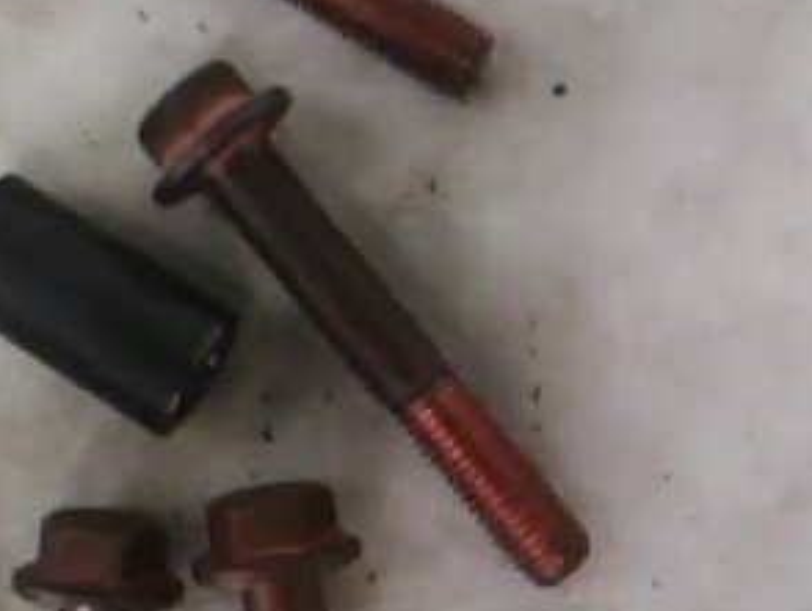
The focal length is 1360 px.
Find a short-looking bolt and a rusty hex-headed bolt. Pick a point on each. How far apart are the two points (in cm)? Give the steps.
Short-looking bolt: at (98, 568), depth ≈ 15.7 cm
Rusty hex-headed bolt: at (277, 534), depth ≈ 15.7 cm
Gap across the image ≈ 2.1 cm
Depth gap = 15.7 - 15.7 = 0.0 cm
Total distance = √(gap across the image² + depth gap²) = √(2.1² + 0.0²) = 2.1 cm
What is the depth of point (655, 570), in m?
0.167
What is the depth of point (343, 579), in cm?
17.0
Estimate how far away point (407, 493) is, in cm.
16.9
